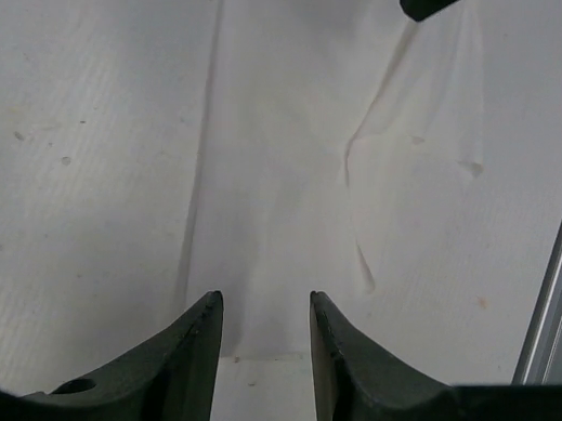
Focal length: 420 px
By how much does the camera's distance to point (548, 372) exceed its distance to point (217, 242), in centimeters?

approximately 8.0 cm

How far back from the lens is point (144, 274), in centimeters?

approximately 18.3 cm

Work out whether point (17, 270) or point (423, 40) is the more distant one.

point (423, 40)

